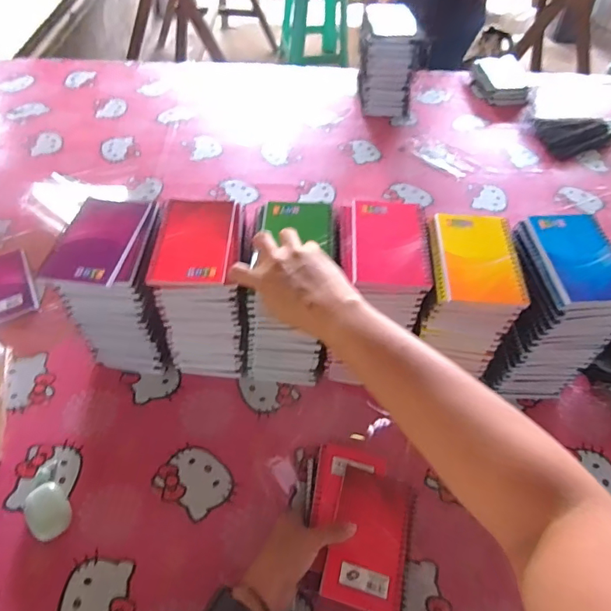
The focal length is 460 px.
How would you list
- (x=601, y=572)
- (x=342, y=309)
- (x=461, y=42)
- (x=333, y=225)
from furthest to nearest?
(x=461, y=42)
(x=333, y=225)
(x=342, y=309)
(x=601, y=572)

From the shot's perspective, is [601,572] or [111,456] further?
[111,456]

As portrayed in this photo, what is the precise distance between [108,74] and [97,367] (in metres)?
0.831

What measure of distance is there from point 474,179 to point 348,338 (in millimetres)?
650

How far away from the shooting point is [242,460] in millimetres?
558

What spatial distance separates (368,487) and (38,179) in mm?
771

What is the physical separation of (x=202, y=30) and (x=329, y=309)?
7.493 feet

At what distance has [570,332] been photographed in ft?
1.668

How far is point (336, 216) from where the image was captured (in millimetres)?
552

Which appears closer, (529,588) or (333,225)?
(529,588)

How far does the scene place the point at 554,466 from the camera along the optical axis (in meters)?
0.285

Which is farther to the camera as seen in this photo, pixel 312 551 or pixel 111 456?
pixel 111 456

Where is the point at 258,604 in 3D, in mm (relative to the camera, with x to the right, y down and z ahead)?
(-41, 261, 405)

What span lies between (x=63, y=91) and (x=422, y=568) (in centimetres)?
116.1

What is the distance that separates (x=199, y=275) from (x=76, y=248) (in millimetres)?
141

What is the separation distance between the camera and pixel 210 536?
0.510m

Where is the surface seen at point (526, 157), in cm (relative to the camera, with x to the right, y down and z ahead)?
(44.5, -29.7, 93.4)

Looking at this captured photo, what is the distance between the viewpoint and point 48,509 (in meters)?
0.497

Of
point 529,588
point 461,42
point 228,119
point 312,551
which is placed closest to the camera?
point 529,588

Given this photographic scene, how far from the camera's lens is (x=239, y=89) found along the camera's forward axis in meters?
1.100

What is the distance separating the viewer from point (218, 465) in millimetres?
556

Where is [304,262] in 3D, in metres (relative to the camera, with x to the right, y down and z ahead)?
(-0.001, -0.039, 0.425)

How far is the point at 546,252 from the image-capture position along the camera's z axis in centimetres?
52.7
